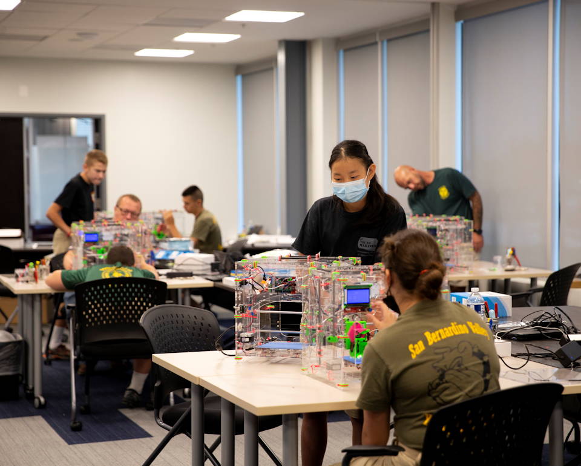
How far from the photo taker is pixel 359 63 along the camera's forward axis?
8703mm

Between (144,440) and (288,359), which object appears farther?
(144,440)

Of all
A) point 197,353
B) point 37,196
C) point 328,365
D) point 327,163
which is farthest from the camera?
point 37,196

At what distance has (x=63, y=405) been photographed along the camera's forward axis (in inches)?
198

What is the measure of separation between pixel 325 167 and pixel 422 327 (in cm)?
685

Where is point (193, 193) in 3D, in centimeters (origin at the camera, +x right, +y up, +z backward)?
(-93, 38, -771)

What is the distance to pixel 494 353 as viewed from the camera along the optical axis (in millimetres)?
2221

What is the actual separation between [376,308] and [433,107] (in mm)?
5151

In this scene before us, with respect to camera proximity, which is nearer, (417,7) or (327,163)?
(417,7)

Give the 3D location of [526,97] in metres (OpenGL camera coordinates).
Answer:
(1.96, 1.13, -6.61)

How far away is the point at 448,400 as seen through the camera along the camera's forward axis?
2.08 meters

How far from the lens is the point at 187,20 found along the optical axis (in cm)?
769

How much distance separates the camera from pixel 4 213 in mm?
10102

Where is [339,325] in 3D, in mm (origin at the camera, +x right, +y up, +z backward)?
(157, -299, -2564)

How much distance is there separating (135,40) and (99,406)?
16.2ft

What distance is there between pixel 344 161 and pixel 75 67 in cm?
775

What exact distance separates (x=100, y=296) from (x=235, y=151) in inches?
262

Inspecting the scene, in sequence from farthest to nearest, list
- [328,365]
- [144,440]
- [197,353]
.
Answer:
1. [144,440]
2. [197,353]
3. [328,365]

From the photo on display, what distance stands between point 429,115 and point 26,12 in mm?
3848

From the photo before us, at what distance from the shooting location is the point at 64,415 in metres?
4.79

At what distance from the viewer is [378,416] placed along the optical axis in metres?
2.12

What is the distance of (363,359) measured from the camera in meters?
2.13

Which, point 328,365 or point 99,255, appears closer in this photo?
point 328,365
